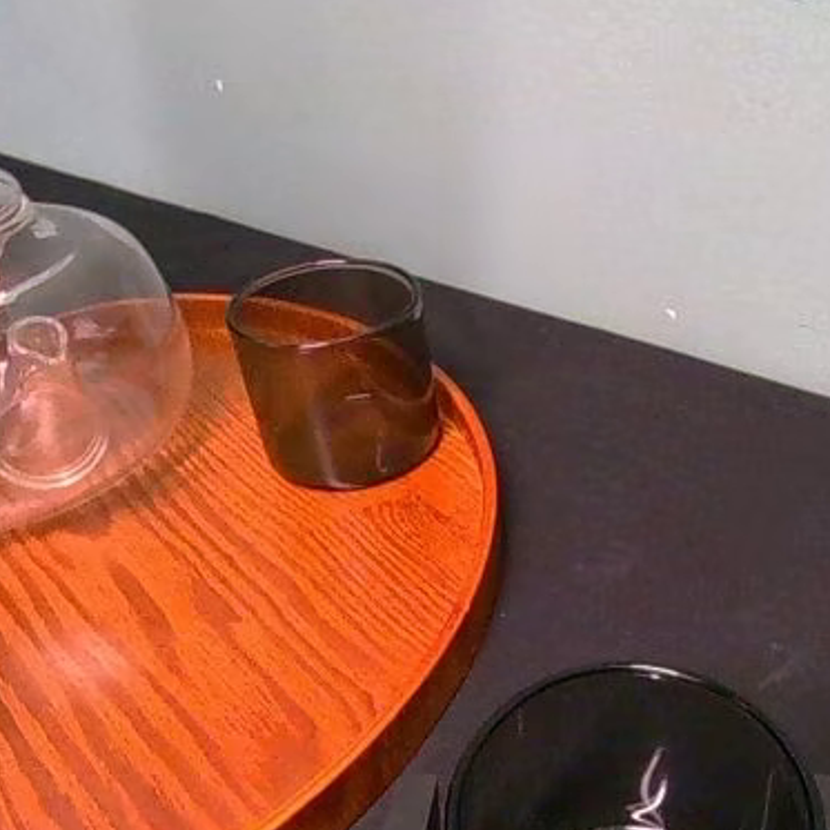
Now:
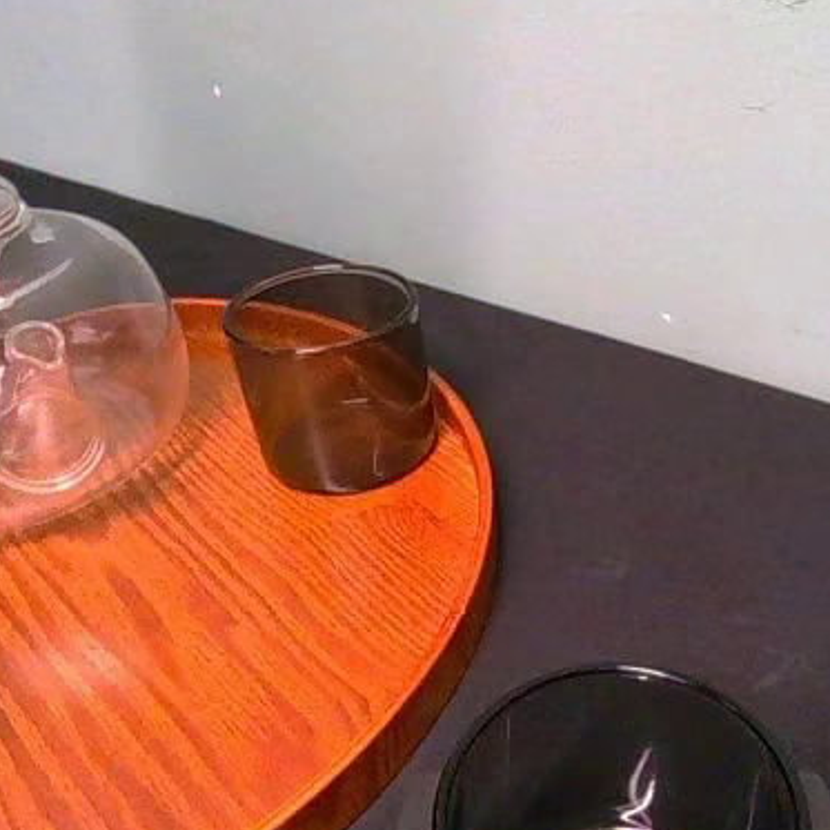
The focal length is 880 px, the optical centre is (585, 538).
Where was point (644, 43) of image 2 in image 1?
[649, 36]
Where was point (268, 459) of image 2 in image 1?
[271, 455]
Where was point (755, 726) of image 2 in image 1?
[762, 723]
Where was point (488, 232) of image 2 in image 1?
[491, 227]
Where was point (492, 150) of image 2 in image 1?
[496, 144]
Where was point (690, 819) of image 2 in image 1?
[703, 819]
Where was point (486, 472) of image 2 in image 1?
[490, 468]
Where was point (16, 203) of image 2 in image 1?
[18, 197]
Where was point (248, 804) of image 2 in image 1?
[252, 801]
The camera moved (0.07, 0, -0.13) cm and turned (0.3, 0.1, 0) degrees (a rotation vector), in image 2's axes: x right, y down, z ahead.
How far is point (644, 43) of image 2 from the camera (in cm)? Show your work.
Same point in image 1: (649, 36)
Lens distortion: small
Without the rotation = (649, 36) rotated by (-0.3, -0.1, 0) degrees = (647, 42)
Disparity in x = 647 - 644 = 3 px, too small to triangulate
Depth ~ 34.5 cm
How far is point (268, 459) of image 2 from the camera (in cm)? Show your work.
Same point in image 1: (271, 455)
Lens distortion: small
Without the rotation = (271, 455) rotated by (-0.3, -0.1, 0) degrees = (269, 460)
Disparity in x = 269 - 268 = 1 px, too small to triangulate
Depth ~ 32.4 cm
